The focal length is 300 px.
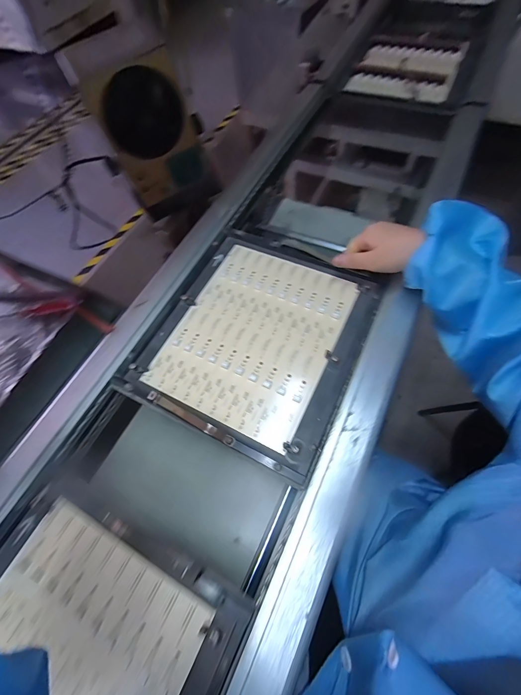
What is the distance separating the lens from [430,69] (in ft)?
1.998

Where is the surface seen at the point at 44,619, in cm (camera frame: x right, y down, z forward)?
(-20.7, 26.2, 28.4)

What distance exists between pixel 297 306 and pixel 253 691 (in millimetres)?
392

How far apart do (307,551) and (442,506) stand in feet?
0.531

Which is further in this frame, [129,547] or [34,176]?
[34,176]

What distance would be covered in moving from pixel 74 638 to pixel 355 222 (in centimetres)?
74.5

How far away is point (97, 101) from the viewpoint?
15.82 inches

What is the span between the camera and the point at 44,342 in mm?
430

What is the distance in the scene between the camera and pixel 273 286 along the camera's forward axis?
1.450ft

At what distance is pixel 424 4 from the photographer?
2.617ft

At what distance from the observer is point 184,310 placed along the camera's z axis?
43.6 centimetres

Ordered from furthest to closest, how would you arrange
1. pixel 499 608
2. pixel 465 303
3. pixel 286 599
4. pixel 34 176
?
pixel 34 176
pixel 465 303
pixel 286 599
pixel 499 608

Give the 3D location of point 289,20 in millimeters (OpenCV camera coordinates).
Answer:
(115, -1293, 1169)

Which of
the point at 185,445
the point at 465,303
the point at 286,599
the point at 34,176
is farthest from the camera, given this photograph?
the point at 34,176

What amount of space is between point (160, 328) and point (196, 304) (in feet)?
0.202

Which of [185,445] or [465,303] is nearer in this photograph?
[465,303]

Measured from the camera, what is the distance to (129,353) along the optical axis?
395 millimetres

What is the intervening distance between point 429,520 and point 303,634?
174 millimetres

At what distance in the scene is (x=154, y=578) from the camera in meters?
0.295

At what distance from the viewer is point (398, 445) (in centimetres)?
107.7

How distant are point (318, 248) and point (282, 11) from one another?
4.240ft

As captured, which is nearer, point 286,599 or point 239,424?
point 286,599

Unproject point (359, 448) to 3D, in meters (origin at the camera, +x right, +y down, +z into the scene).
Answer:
(0.107, 0.110, 0.321)
